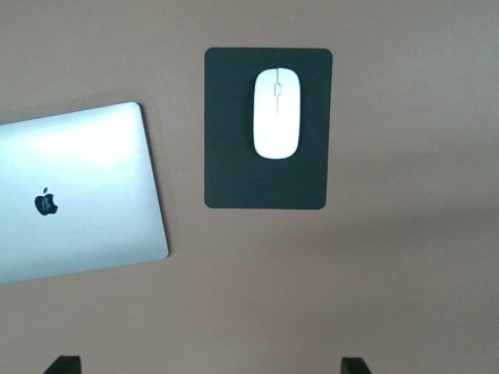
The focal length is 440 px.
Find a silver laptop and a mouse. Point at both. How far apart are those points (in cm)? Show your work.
Silver laptop: pixel (44, 197), depth ≈ 59.1 cm
Mouse: pixel (276, 107), depth ≈ 55.4 cm
Difference across the image ≈ 32.9 cm
Depth difference = 59.1 − 55.4 = 3.7 cm
Total distance = √(difference across the image² + depth difference²) = √(32.9² + 3.7²) = 33.1 cm
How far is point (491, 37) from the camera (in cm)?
55.8
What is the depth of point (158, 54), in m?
0.565
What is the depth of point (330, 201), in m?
0.597
